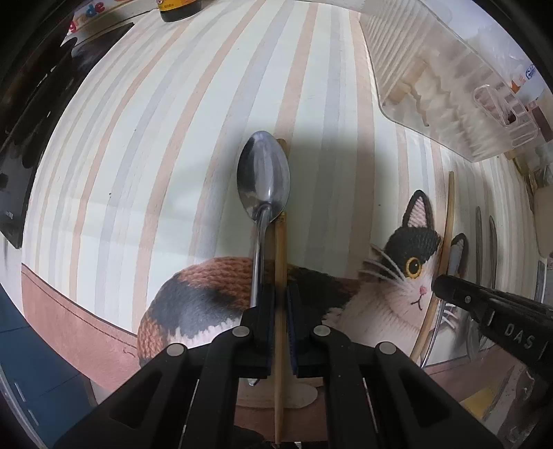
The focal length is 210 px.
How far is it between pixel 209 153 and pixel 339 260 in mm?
113

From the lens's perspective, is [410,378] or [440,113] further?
[440,113]

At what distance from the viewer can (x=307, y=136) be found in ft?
0.460

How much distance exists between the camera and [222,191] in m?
0.132

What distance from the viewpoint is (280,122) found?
14.0cm

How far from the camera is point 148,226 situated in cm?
12.6

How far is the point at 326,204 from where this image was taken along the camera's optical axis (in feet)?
0.445

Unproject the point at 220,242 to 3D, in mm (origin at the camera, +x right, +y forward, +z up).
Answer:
(-35, 128, -5)

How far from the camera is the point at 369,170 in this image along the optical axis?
14.1cm

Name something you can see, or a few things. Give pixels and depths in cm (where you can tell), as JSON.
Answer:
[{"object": "striped cat placemat", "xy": [138, 155], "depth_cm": 13.0}, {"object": "clear plastic organiser tray", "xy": [449, 87]}, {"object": "wooden chopstick", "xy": [280, 276], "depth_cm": 12.6}, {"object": "metal spoon", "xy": [263, 180], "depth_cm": 12.1}]

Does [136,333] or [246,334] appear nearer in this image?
[246,334]

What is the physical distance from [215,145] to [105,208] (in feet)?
0.329

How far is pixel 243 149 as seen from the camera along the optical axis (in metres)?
0.130

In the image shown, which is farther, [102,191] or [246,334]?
[102,191]

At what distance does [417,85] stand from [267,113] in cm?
11.7

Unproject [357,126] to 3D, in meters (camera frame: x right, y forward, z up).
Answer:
(0.064, 0.145, 0.086)

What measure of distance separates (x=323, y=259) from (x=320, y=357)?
72 mm

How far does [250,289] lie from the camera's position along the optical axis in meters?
0.122
